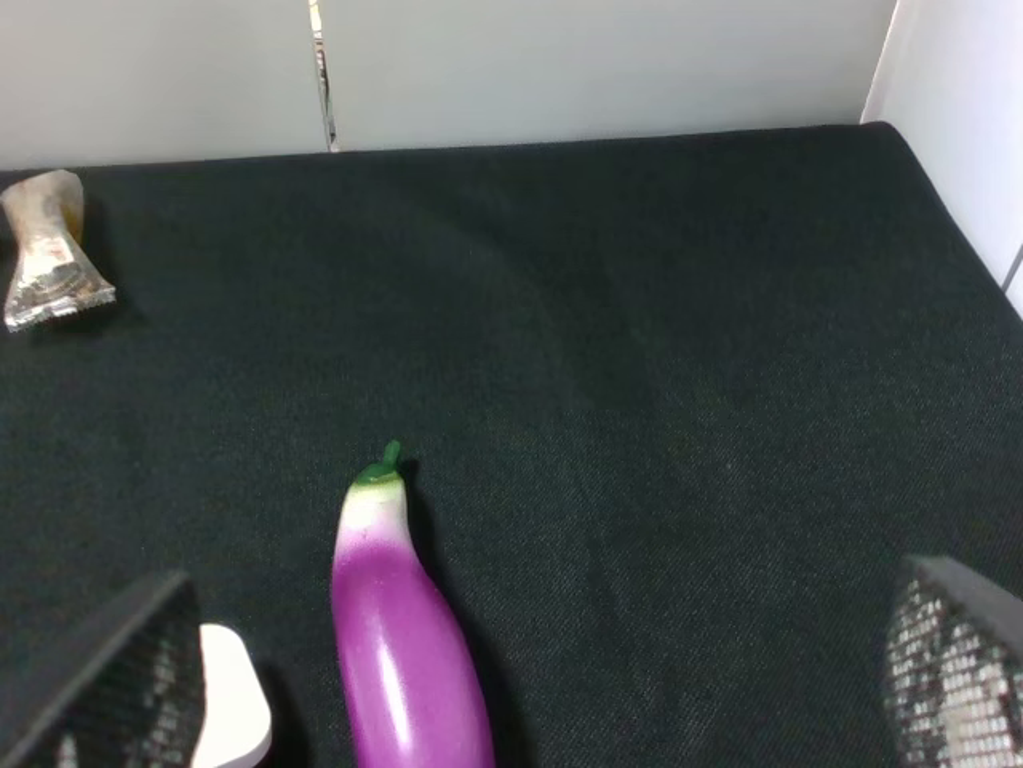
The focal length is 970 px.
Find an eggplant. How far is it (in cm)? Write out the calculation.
Position in the image: (406, 639)
Endpoints: (334, 627), (447, 604)
Apparent size = √((447 - 334)² + (627 - 604)²) = 115 px
True size ≈ 4.6 cm
Depth = focal length · true size / apparent size = 970 · 4.6 / 115 = 38.8 cm
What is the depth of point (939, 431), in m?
0.51
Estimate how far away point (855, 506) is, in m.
0.47
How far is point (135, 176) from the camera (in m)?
0.64
